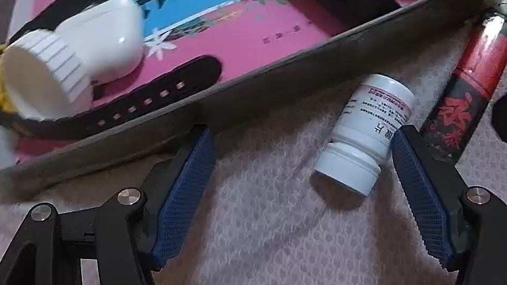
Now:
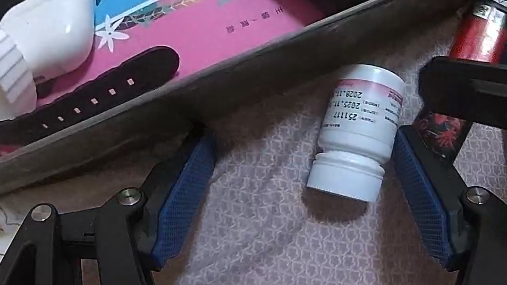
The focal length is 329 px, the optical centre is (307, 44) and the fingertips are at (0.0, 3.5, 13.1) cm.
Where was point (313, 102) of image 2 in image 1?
[337, 104]
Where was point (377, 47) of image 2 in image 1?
[394, 56]
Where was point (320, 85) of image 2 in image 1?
[343, 90]
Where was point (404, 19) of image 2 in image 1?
[417, 30]
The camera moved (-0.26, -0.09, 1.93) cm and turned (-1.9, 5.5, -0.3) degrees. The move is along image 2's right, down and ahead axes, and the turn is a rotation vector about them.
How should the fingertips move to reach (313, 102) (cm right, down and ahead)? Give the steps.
Match in image 1: (337, 104)
Lens distortion: small
With the camera's turn undone = (337, 104) rotated by (1.9, -5.5, 0.3) degrees = (305, 93)
Parallax in y = 93 - 102 = -9 px, too small to triangulate
Estimated depth ≈ 12.3 cm
Right of the camera = (x - centre x) × depth / focal length = (313 - 307) × 12.3 / 329 = 0.2 cm
Down from the camera = (y - centre y) × depth / focal length = (102 - 44) × 12.3 / 329 = 2.2 cm
From the fingertips = (right, down, depth) - fingertips = (0.2, 2.2, 12.3) - (0.0, 3.5, 13.1) = (0.2, -1.3, -0.8) cm
If I closed now, would that point be between the fingertips? maybe
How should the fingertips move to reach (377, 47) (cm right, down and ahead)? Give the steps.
Match in image 1: (394, 56)
Lens distortion: too large to triangulate
Estimated depth ≈ 13.0 cm
Right of the camera = (x - centre x) × depth / focal length = (377 - 307) × 13.0 / 329 = 2.8 cm
Down from the camera = (y - centre y) × depth / focal length = (47 - 44) × 13.0 / 329 = 0.1 cm
From the fingertips = (right, down, depth) - fingertips = (2.8, 0.1, 13.0) - (0.0, 3.5, 13.1) = (2.8, -3.4, -0.1) cm
If I closed now, would that point be between the fingertips? no
